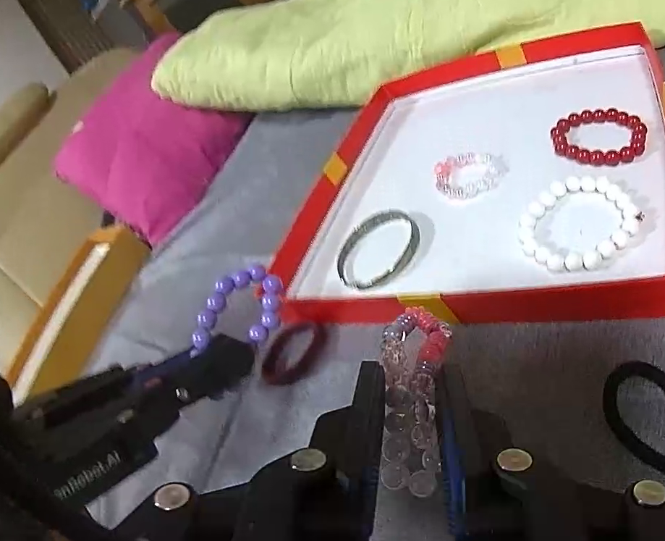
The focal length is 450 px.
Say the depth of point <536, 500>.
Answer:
Close to 63 millimeters.
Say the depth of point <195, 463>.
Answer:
Close to 275 millimeters.
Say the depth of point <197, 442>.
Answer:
Close to 287 millimeters.
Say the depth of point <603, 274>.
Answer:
Close to 181 millimeters.
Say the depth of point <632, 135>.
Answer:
Close to 214 millimeters.
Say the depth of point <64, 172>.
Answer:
Close to 714 millimeters.
